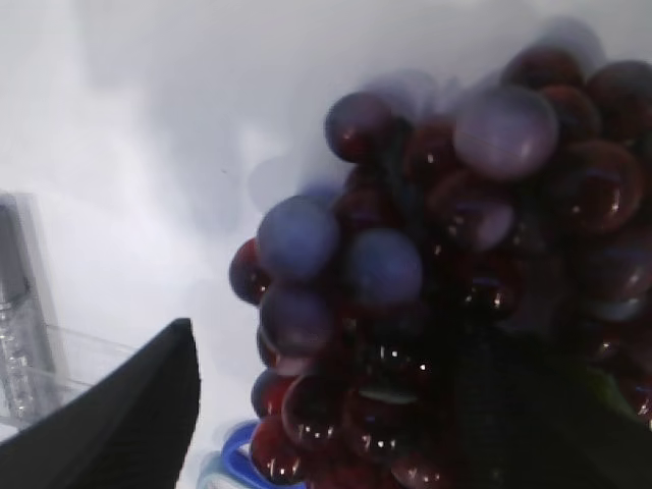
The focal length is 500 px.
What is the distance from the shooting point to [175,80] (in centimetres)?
14.0

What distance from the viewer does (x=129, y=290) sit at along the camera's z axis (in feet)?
0.562

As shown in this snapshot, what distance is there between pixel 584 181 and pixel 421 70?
2.07 inches

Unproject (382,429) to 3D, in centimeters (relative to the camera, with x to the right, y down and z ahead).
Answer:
(1.2, 4.6, 11.3)

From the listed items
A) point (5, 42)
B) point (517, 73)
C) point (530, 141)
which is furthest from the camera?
point (5, 42)

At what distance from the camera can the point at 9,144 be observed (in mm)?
155

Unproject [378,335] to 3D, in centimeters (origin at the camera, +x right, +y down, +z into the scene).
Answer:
(1.1, 2.4, 11.0)

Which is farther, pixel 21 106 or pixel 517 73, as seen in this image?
pixel 21 106

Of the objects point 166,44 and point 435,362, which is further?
point 166,44

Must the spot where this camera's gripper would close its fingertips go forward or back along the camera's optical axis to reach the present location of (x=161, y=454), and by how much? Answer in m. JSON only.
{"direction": "back", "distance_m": 0.025}

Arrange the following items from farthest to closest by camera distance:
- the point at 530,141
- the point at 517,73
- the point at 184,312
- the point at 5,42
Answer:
the point at 184,312
the point at 5,42
the point at 517,73
the point at 530,141

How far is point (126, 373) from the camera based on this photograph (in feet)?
0.299

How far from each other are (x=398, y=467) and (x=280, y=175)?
0.083 meters

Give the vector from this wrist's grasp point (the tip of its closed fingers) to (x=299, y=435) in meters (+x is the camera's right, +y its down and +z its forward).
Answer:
(-0.006, 0.026, 0.002)

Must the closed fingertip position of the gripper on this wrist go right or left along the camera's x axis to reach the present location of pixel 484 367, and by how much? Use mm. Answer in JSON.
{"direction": "right", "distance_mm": 32}

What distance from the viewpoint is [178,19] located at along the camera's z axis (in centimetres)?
13.4

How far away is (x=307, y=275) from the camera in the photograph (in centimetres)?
10.7

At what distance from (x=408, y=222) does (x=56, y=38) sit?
109mm

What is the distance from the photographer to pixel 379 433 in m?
0.113

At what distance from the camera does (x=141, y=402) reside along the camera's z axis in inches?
3.40

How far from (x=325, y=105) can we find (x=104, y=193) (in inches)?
2.97

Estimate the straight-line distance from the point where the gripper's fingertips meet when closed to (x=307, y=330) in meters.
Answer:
0.015

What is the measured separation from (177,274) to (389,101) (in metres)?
0.089

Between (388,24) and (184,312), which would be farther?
(184,312)

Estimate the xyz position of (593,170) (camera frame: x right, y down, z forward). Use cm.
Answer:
(5.1, -1.0, 9.7)

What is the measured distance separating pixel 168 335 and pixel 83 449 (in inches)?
1.56

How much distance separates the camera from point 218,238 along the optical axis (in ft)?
0.521
